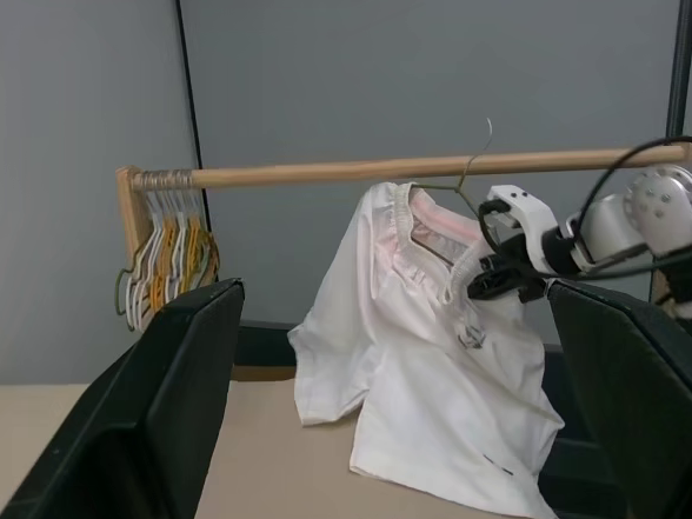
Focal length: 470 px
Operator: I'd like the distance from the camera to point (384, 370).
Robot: 0.57 m.
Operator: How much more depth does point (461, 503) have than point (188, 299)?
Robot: 0.35 m.
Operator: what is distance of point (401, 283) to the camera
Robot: 0.57 m.
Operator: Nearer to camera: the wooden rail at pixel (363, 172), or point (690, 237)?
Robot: Point (690, 237).
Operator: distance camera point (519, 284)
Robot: 0.47 m.
